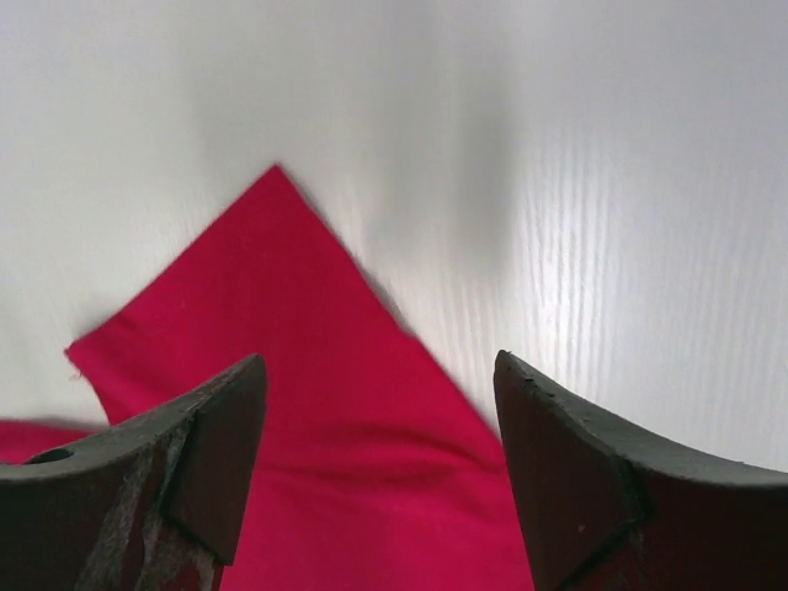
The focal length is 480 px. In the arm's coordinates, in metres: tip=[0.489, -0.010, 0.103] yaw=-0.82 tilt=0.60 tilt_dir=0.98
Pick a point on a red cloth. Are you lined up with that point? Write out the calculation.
Red cloth: at (382, 493)
Spot straight below the gripper: (410, 294)
Gap right in the picture ≈ -0.014 m
Gap up in the picture ≈ -0.115 m
Picture right, in the arm's axes = (cos(yaw), sin(yaw)) = (cos(-0.82), sin(-0.82)) = (0.682, -0.731)
Picture up, in the arm's axes = (-sin(yaw), cos(yaw)) = (0.731, 0.682)
Move = gap right × picture right + gap up × picture up = -0.014 × (0.682, -0.731) + (-0.115) × (0.731, 0.682) = (-0.094, -0.068) m
Target = tip + move = (0.489, -0.010) + (-0.094, -0.068) = (0.395, -0.078) m
Length of the move = √((-0.094)² + (-0.068)²) = 0.116 m
Lined up (within 0.02 m)? 0.116 ≥ 0.02, so no
